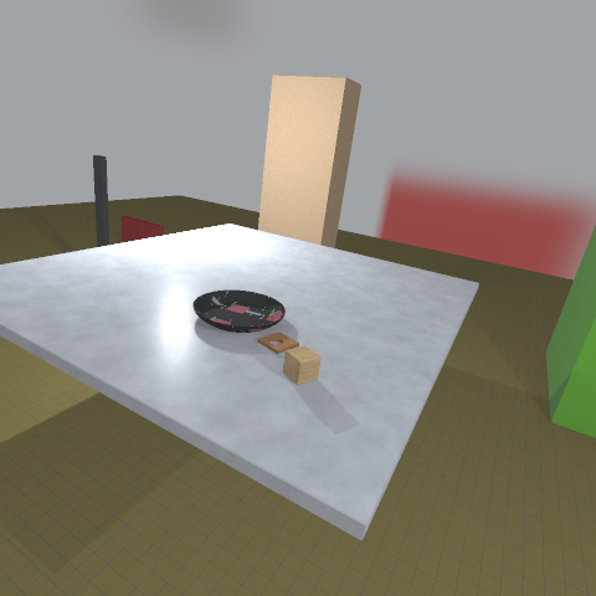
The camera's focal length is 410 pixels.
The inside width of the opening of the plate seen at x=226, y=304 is 226 millimeters.
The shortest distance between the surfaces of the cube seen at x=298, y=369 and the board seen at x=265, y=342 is 65 millimeters.
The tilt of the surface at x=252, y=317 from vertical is 90°.
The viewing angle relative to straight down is 69°.
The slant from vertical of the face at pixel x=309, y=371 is 0°.
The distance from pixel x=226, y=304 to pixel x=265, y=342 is 226 millimeters.
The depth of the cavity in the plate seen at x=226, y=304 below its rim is 27 millimeters.
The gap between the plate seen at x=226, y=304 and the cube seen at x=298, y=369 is 144 millimeters.
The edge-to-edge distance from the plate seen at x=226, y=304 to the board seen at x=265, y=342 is 19 millimeters.
